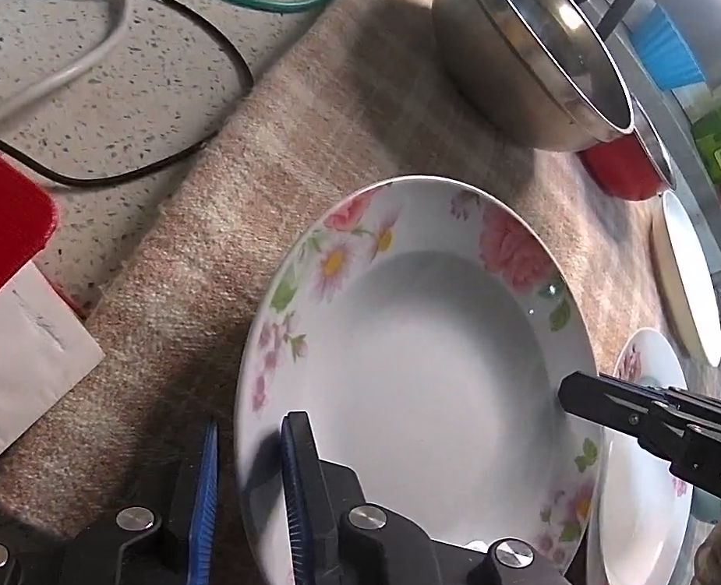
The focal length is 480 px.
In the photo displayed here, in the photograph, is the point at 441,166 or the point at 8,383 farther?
the point at 441,166

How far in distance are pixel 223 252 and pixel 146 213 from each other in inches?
1.76

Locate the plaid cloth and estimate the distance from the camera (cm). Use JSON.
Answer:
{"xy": [284, 152], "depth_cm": 17.6}

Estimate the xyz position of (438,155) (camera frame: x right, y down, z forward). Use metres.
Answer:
(0.041, -0.068, 0.233)

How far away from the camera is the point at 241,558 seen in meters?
0.132

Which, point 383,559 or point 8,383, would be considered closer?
point 383,559

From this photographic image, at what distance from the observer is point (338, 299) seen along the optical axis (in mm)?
154

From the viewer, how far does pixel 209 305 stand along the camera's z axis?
0.144 m

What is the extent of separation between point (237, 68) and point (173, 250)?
0.408ft

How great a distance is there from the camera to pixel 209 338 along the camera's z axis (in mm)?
142

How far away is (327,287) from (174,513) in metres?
0.086

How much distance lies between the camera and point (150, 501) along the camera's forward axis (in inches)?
3.14

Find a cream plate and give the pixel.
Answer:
(689, 276)

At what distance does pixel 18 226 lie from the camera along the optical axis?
2.80 inches

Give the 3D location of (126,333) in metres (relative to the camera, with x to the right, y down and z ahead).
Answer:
(-0.067, 0.012, 0.125)

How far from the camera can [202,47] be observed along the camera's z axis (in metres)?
0.206

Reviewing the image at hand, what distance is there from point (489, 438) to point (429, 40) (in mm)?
223

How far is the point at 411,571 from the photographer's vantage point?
2.65 inches

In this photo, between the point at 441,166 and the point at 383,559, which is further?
the point at 441,166
